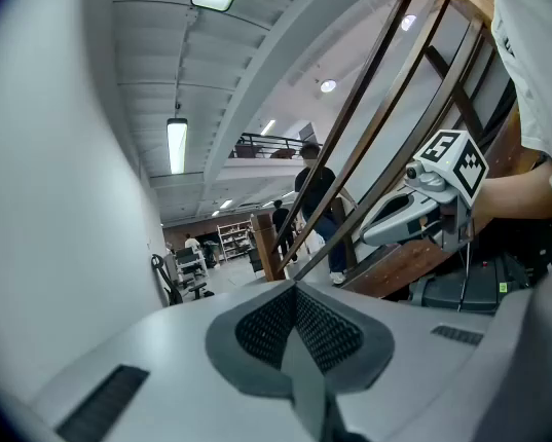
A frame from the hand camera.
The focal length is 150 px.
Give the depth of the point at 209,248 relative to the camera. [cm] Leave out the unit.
604.4
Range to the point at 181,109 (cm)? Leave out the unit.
135.5
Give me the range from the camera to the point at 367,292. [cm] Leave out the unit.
86.6
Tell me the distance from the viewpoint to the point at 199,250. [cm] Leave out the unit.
585.0
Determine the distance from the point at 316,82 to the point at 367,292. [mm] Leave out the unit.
5660
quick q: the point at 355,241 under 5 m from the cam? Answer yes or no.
Yes.
